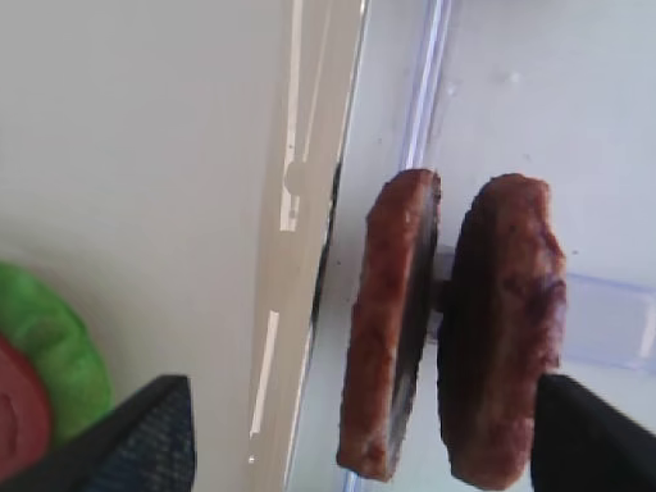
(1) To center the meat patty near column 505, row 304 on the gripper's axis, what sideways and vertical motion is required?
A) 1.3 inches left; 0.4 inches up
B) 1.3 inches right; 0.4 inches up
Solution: B
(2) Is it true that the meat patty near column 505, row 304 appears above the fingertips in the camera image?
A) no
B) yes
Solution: B
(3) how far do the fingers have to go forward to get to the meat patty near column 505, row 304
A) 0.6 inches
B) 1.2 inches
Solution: B
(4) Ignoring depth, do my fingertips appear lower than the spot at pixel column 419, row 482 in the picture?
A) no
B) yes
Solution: A
